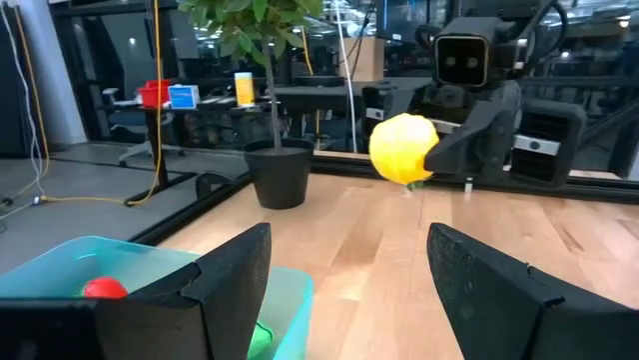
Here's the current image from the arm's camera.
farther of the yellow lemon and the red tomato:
The red tomato.
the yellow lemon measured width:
4.1 cm.
